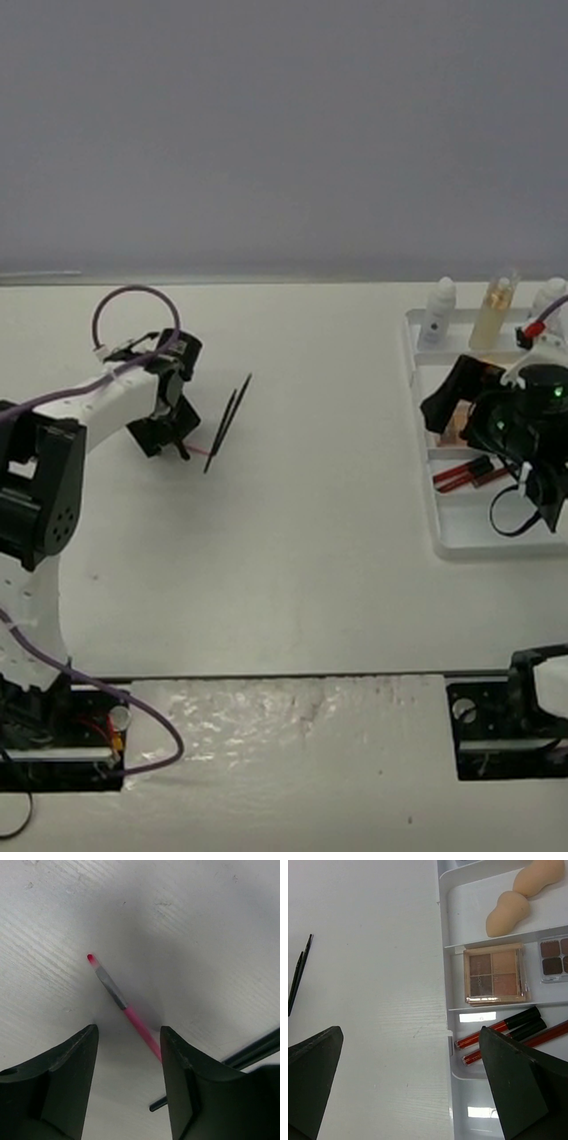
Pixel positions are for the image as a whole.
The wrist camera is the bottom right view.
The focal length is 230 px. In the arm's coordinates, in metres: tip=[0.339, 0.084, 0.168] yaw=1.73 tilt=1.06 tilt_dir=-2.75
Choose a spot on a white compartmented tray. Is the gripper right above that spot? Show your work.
White compartmented tray: at (441, 895)
Spot straight below the gripper: (461, 1033)
Error right in the picture: about -0.012 m
Error up in the picture: about 0.182 m
Picture right, in the arm's axes = (cos(yaw), sin(yaw)) = (cos(1.73), sin(1.73)) = (-0.159, 0.987)
Picture up, in the arm's axes = (-sin(yaw), cos(yaw)) = (-0.987, -0.159)
Move = error right * picture right + error up * picture up = -0.012 * (-0.159, 0.987) + 0.182 * (-0.987, -0.159) = (-0.178, -0.041) m
Target = tip + move = (0.339, 0.084) + (-0.178, -0.041) = (0.161, 0.043) m
Length of the move = sqrt((-0.178)^2 + (-0.041)^2) = 0.183 m
Lined up (within 0.02 m)? 0.183 >= 0.02, so no
